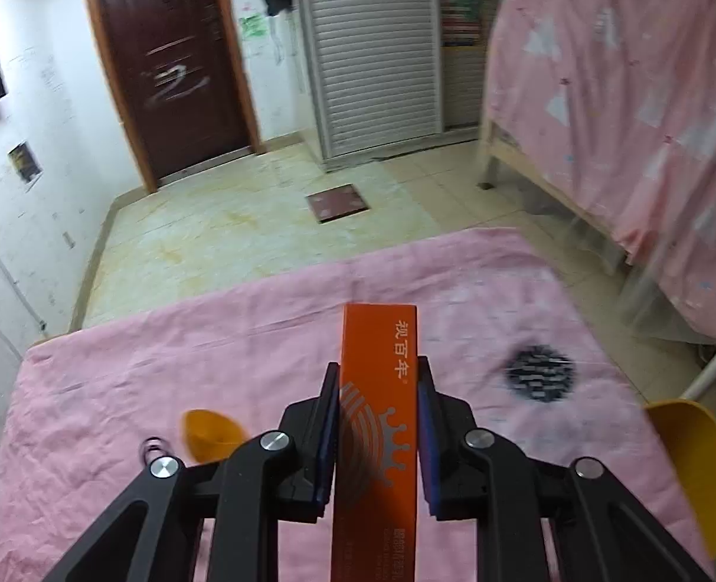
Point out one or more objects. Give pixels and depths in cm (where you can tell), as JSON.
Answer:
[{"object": "bin", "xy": [693, 471]}, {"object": "long orange box", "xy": [378, 448], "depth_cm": 9.3}, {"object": "orange cup", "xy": [209, 433], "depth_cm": 19.9}, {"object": "pink-clothed table", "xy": [139, 365], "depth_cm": 27.3}, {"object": "coiled black cable", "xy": [153, 451]}, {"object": "pink-curtained bed", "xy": [670, 117]}]

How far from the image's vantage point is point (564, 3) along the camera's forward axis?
0.85m

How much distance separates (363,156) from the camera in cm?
202.7

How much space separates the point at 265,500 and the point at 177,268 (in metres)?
1.75

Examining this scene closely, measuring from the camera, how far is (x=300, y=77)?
1718 mm

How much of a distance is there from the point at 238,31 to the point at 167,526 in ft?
8.09

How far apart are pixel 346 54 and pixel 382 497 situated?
6.403 ft

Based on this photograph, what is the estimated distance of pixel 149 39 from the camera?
5.277 feet

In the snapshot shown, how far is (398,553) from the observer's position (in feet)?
0.26

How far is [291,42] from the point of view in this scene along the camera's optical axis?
1.61 m

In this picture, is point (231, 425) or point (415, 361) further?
point (231, 425)

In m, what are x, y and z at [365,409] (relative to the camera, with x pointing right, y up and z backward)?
(0.002, -0.034, -0.099)

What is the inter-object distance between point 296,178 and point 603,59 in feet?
5.54

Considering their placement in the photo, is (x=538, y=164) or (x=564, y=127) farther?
(x=538, y=164)

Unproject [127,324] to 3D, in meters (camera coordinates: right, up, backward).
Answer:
(-0.225, -0.034, -0.301)

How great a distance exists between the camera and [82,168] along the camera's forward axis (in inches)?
66.94

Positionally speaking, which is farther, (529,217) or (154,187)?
(154,187)

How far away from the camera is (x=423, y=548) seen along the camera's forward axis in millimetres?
164
